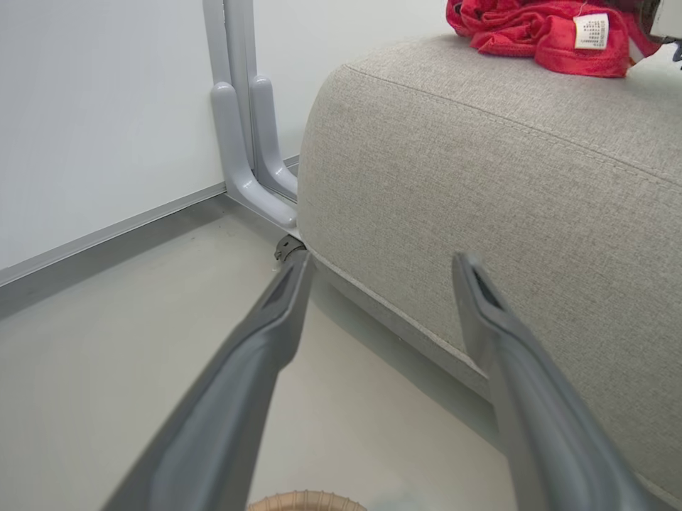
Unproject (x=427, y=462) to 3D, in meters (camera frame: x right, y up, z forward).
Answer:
(0.092, -0.222, 0.367)

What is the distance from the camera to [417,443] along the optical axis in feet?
1.248

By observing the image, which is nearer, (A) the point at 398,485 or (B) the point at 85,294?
(A) the point at 398,485

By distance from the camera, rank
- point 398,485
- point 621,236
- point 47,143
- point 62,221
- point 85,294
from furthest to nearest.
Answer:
point 85,294 > point 62,221 > point 47,143 > point 398,485 > point 621,236

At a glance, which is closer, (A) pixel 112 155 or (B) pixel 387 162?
(B) pixel 387 162

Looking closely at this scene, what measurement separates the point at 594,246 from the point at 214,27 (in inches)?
20.45

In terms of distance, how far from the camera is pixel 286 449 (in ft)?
1.211

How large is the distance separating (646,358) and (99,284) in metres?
0.625

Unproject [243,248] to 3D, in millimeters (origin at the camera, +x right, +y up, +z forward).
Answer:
(-160, 12, 591)

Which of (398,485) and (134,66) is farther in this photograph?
(134,66)

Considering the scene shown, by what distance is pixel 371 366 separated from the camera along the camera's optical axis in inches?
17.52

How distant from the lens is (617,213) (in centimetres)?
20.1

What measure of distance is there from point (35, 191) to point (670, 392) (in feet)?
2.050

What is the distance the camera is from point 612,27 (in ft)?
0.817

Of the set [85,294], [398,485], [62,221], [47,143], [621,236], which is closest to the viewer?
[621,236]

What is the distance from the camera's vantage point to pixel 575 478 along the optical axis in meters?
0.049

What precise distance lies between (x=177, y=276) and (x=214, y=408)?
1.712ft

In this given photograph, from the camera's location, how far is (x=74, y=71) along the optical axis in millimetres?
380

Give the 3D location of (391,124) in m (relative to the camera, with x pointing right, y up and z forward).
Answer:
(0.043, 0.111, 0.289)

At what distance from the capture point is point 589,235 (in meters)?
0.211

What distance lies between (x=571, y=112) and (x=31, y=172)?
0.536 metres

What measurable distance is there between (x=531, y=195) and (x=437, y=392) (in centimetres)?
28.9

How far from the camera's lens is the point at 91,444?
0.362m
